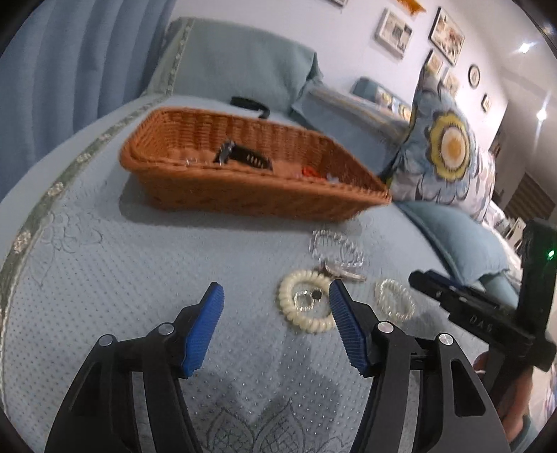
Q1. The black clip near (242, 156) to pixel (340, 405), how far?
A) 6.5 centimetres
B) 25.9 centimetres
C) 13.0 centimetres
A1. B) 25.9 centimetres

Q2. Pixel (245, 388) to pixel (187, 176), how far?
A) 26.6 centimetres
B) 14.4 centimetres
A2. B) 14.4 centimetres

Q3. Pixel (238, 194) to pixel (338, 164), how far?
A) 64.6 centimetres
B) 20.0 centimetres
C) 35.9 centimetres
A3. B) 20.0 centimetres

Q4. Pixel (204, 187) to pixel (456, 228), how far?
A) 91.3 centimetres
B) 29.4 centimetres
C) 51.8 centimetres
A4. C) 51.8 centimetres

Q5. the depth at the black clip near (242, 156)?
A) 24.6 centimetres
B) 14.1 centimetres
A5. A) 24.6 centimetres

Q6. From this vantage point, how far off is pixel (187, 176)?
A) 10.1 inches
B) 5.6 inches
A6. B) 5.6 inches

